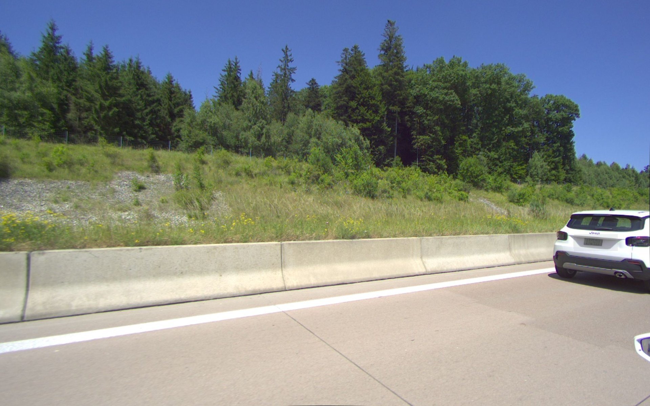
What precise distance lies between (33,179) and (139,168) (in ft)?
26.8

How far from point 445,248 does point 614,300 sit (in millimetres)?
3345

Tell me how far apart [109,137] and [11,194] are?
682 inches

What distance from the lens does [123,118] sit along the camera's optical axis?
146 feet

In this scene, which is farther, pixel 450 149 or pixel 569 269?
pixel 450 149

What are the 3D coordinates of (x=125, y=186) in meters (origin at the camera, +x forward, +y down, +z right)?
(29.79, -1.65, -18.04)

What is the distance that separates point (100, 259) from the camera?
4690mm

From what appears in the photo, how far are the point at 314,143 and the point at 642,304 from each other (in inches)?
1971

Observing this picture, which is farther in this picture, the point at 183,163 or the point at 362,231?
the point at 183,163

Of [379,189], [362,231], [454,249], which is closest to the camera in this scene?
[362,231]

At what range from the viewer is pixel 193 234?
5751 mm

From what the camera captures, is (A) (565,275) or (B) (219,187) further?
(B) (219,187)

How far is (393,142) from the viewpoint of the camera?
243 feet

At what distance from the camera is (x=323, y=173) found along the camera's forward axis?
41.5m

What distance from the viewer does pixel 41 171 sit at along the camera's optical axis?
91.9ft

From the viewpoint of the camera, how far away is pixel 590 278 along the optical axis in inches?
198

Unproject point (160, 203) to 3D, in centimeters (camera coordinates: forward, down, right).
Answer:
(2838, -18, -1417)

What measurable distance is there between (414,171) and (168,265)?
5149 cm

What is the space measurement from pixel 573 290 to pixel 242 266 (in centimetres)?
602

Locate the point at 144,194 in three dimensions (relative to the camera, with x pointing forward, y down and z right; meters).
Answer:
(29.28, -0.94, -16.10)

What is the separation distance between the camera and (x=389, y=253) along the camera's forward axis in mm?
7379

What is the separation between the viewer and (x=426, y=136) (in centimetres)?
6994

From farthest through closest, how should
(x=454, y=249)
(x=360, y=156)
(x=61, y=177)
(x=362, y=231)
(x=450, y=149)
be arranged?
1. (x=450, y=149)
2. (x=360, y=156)
3. (x=61, y=177)
4. (x=454, y=249)
5. (x=362, y=231)
